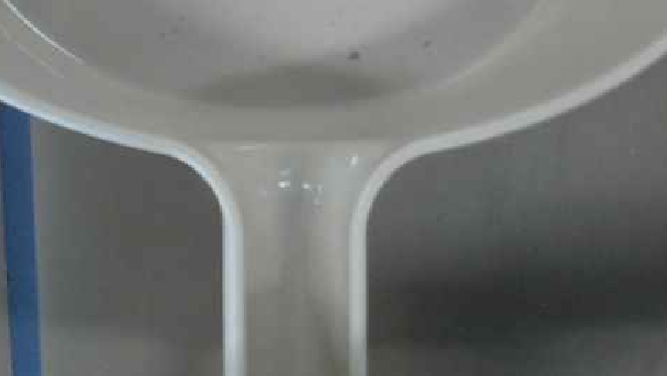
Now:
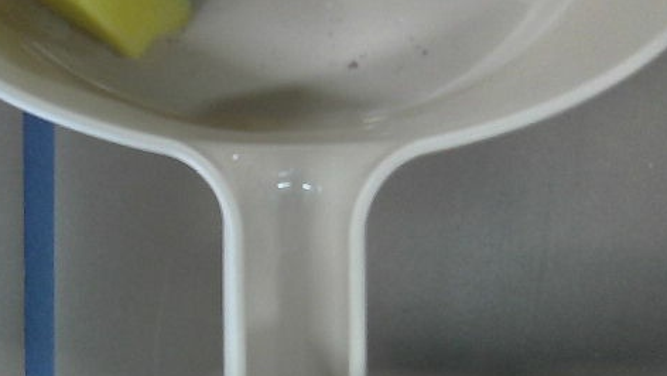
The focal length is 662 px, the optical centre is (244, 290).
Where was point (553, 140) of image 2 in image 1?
[539, 125]
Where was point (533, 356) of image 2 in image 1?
[515, 339]
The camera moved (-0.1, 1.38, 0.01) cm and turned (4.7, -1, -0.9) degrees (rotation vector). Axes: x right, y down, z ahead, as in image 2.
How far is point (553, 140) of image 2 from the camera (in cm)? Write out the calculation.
Same point in image 1: (539, 125)
Lens distortion: small
Without the rotation = (539, 125) rotated by (-4.7, 1, 0.9) degrees = (550, 185)
Parallax in y = 185 − 140 = 45 px
Pixels from centre = 185 − 290 = -105 px
Depth = (focal length × move down − pixels from centre × move ahead) ÷ parallax = (662 × 1.38 − (-105) × 0.01) ÷ 45 = (913.56 − (-1.05)) ÷ 45 = 914.61 ÷ 45 = 20.3 cm
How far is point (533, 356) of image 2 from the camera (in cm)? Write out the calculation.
Same point in image 1: (515, 339)
Lens distortion: small
Without the rotation = (515, 339) rotated by (-4.7, 1, 0.9) degrees = (530, 399)
Parallax in y = 399 − 356 = 43 px
Pixels from centre = 399 − 290 = 109 px
Depth = (focal length × move down − pixels from centre × move ahead) ÷ parallax = (662 × 1.38 − 109 × 0.01) ÷ 43 = (913.56 − 1.09) ÷ 43 = 912.47 ÷ 43 = 21.2 cm
